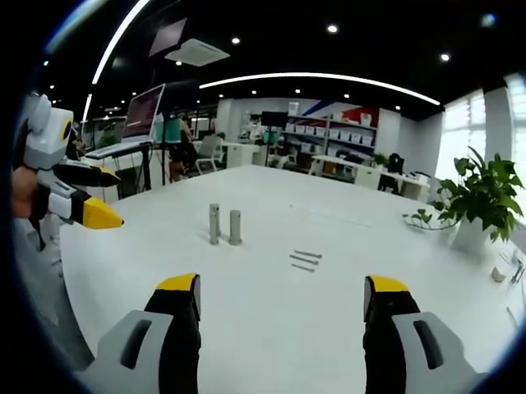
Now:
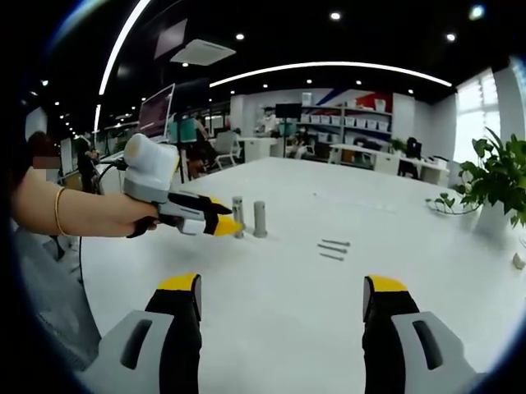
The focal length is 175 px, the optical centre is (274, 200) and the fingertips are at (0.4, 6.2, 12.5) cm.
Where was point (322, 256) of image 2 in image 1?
[294, 266]
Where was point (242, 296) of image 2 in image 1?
[215, 300]
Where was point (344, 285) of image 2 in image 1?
[314, 294]
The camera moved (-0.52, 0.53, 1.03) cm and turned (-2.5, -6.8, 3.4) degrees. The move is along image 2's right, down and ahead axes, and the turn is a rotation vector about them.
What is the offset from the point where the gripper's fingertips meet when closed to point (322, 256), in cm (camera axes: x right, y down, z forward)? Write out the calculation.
Same point in image 1: (294, 266)
Lens distortion: small
Corrected for the turn = (294, 266) rotated by (2.5, 6.8, -3.4) degrees = (319, 257)
Shift in x = 319 - 322 = -3 px, too small to triangulate
Depth by eye ≈ 26.0 cm
Right of the camera ≈ 7.7 cm
Down from the camera ≈ 8.9 cm
From the fingertips = (right, down, depth) - fingertips = (7.7, 8.9, 26.0) - (0.4, 6.2, 12.5) = (7.3, 2.7, 13.5) cm
Between the fingers? no
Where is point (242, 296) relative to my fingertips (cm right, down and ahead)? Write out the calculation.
Same point in image 1: (215, 300)
Lens distortion: too large to triangulate
Depth by eye ≈ 18.7 cm
Right of the camera ≈ -3.8 cm
Down from the camera ≈ 11.7 cm
From the fingertips = (right, down, depth) - fingertips = (-3.8, 11.7, 18.7) - (0.4, 6.2, 12.5) = (-4.2, 5.5, 6.2) cm
Between the fingers? no
